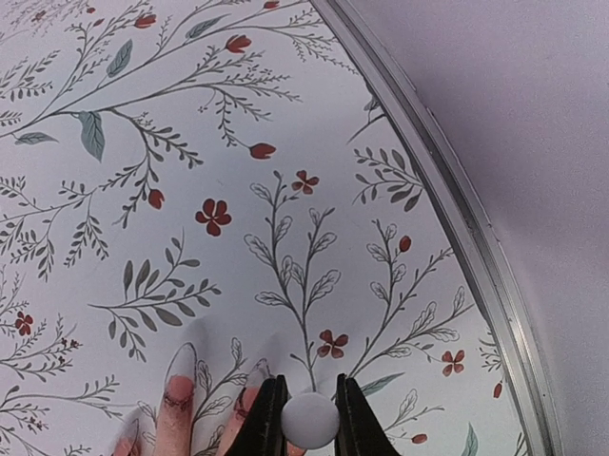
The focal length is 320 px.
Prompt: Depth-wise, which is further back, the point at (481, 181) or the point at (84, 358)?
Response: I think the point at (481, 181).

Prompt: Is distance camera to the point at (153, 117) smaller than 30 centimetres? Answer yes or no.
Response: Yes.

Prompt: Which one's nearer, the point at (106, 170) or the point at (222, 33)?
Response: The point at (106, 170) sits closer.

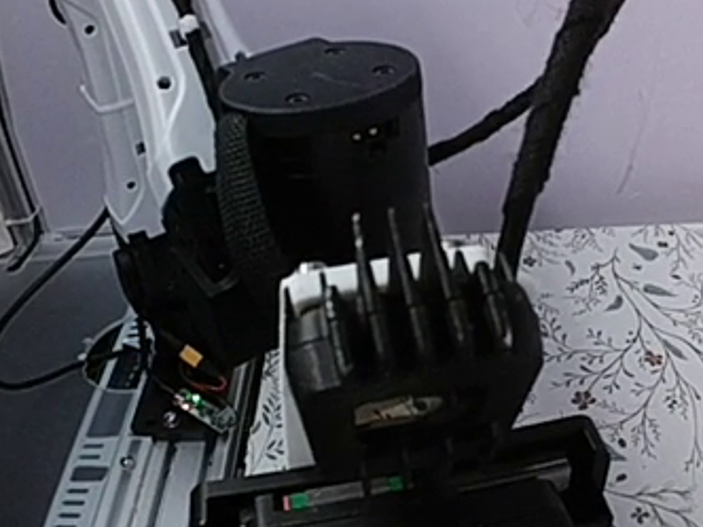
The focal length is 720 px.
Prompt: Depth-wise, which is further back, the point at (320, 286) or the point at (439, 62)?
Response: I think the point at (439, 62).

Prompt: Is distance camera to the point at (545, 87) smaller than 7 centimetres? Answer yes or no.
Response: No.

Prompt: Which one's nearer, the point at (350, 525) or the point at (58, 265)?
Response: The point at (350, 525) sits closer.

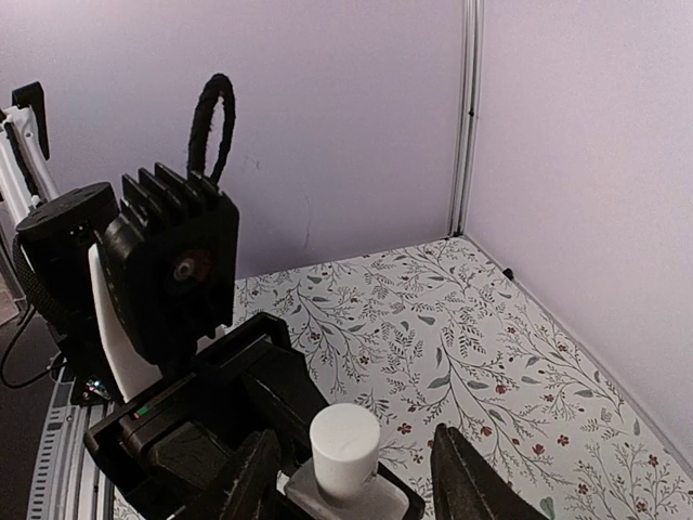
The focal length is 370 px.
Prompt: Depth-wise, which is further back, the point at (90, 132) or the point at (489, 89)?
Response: I think the point at (489, 89).

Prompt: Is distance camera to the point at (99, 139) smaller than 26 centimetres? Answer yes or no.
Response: No.

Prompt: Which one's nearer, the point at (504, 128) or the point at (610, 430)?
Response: The point at (610, 430) sits closer.

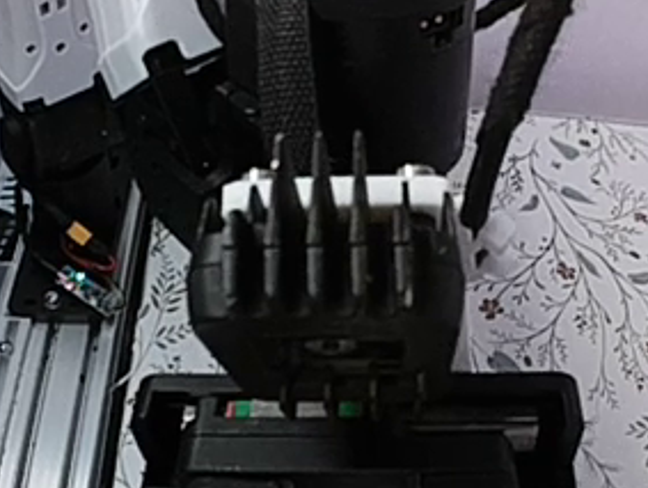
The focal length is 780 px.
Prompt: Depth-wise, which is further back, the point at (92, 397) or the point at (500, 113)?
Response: I think the point at (92, 397).

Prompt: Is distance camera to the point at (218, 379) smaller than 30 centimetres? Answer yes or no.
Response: Yes.

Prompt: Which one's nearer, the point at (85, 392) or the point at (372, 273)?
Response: The point at (372, 273) sits closer.

